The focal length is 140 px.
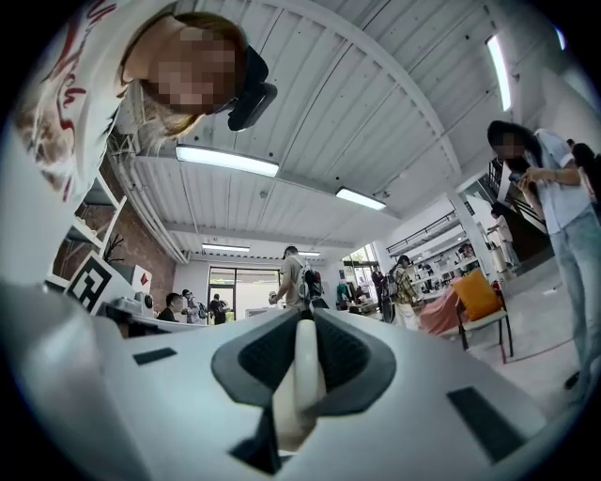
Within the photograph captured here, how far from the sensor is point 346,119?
144.2 cm

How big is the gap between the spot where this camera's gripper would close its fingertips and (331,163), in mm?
2372

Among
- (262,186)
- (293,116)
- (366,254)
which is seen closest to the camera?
(293,116)

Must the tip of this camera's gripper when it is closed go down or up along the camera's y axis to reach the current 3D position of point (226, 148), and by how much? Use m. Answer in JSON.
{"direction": "up", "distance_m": 1.294}

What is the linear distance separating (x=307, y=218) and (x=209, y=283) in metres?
4.16

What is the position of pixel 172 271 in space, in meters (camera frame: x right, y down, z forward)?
(-4.305, 1.043, 3.667)

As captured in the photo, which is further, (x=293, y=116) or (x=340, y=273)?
(x=340, y=273)

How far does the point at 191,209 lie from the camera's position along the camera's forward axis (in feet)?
7.81

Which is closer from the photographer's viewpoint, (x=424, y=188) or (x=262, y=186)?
(x=262, y=186)

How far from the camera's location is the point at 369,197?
2348mm

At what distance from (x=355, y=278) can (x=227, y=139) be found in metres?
6.44

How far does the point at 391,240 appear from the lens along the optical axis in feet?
21.39

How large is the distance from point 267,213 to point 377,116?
2.60m

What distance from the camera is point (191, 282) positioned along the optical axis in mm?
4063

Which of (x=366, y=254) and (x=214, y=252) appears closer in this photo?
(x=214, y=252)

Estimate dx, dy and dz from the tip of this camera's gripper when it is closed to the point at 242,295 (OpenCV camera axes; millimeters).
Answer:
(-2190, 1967, 4695)

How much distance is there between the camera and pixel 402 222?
380.8cm

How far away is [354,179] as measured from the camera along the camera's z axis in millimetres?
2400

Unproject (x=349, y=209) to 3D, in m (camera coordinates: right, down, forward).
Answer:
(1.102, -0.735, 3.192)

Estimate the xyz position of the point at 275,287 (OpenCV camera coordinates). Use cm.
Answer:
(-107.6, 189.3, 544.6)

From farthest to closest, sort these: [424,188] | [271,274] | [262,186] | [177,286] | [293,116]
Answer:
[271,274]
[177,286]
[424,188]
[262,186]
[293,116]

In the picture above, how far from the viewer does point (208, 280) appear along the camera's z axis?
439.6 cm

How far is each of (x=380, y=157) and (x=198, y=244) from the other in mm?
5137

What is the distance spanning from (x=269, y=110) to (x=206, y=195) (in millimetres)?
1844

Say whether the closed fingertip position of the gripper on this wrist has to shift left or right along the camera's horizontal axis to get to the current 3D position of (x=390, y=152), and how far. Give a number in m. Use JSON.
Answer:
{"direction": "right", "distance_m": 1.431}

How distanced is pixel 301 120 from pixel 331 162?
32.16 inches

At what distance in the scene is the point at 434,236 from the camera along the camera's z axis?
266.8 centimetres
